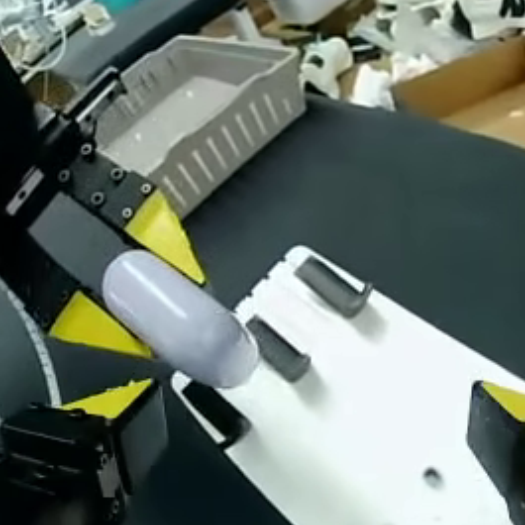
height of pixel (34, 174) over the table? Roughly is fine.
About 214 mm
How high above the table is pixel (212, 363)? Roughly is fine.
About 173 mm
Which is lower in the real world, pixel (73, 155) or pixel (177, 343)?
Pixel (177, 343)
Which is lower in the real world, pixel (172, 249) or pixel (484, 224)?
Pixel (484, 224)
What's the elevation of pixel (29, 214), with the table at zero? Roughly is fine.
About 205 mm
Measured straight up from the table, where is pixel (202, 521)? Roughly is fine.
About 0 mm
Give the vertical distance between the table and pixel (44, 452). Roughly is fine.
About 219 mm
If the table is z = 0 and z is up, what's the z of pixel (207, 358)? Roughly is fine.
About 175 mm
